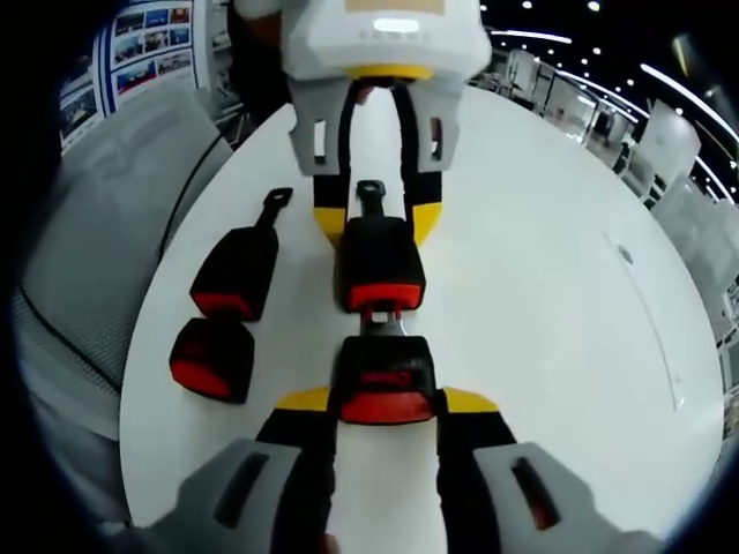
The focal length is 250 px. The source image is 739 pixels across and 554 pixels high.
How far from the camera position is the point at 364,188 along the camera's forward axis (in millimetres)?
231

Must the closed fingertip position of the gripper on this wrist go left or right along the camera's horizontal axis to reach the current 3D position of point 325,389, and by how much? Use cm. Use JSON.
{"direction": "left", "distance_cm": 2.7}

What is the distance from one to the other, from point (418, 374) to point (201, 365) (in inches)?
4.56

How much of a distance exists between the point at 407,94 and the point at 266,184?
21.3cm

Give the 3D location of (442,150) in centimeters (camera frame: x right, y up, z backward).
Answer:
(3.9, 7.8, -12.7)

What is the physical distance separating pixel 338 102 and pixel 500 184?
259 millimetres

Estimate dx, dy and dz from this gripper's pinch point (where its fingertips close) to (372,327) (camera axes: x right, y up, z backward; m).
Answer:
(-0.007, 0.035, -0.018)

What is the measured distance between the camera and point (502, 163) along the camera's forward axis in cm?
32.4

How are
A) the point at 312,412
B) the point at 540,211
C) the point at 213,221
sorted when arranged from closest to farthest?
the point at 312,412 → the point at 213,221 → the point at 540,211

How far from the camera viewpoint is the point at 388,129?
0.37 metres

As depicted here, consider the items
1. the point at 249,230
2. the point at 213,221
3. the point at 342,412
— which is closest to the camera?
the point at 342,412

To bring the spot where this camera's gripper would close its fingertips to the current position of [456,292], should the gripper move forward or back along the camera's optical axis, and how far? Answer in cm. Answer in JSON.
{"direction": "forward", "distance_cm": 4.9}

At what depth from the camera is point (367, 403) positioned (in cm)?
10.6

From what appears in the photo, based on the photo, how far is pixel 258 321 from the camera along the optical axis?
15.1 centimetres

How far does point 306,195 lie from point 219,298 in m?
0.15

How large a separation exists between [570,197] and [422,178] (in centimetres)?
34.2

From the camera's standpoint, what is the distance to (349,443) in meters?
0.11

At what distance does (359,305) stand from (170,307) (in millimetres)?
166

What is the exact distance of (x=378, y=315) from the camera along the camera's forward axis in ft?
0.50

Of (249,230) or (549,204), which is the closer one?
(249,230)

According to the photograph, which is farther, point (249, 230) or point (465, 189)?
point (465, 189)

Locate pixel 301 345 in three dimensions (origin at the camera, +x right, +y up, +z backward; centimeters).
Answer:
(-4.7, -4.0, -14.5)

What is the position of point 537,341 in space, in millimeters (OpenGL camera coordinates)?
(121, -45, -152)

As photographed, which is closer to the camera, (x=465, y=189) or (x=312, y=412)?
(x=312, y=412)

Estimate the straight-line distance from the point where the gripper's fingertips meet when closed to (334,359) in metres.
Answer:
0.04

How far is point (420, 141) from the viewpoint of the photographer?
120mm

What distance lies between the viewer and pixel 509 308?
6.62 inches
